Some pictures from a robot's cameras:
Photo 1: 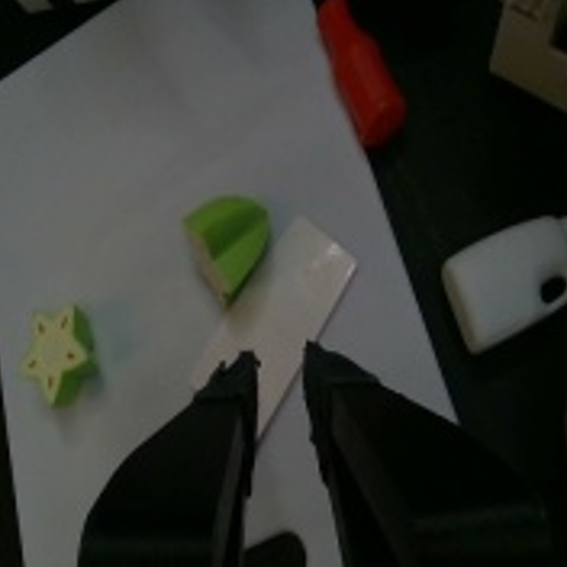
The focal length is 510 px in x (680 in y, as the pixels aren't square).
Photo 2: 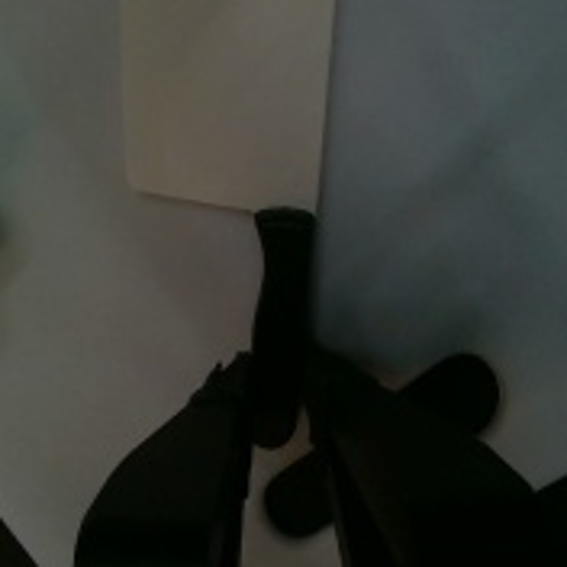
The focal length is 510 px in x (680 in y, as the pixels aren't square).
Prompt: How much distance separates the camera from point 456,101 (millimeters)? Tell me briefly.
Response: The depth is 112 mm.

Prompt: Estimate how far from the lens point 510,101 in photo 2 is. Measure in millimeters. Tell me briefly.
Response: 111 mm from the camera.

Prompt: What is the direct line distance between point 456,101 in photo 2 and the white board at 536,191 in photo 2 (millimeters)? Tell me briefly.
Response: Close to 24 mm.

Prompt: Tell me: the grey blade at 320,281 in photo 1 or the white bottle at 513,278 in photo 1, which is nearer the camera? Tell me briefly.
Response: The white bottle is nearer the lens.

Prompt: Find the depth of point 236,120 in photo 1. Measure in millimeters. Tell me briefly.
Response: I'd say 306 mm.

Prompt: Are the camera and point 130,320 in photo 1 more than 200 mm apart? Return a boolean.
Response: True

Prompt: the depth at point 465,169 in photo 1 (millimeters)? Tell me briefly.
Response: Approximately 270 mm.

